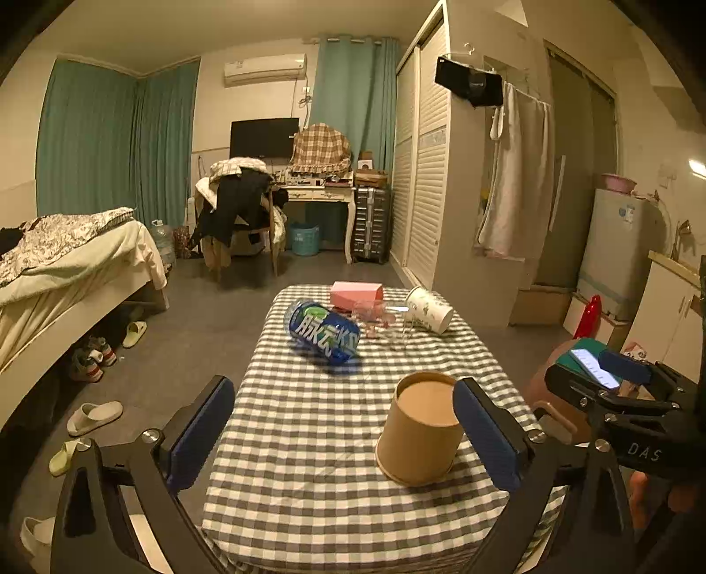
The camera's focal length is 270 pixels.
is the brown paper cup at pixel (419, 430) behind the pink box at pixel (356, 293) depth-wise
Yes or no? No
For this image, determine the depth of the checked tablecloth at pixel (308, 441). ~10.4 in
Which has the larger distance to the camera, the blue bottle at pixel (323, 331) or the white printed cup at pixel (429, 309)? The white printed cup
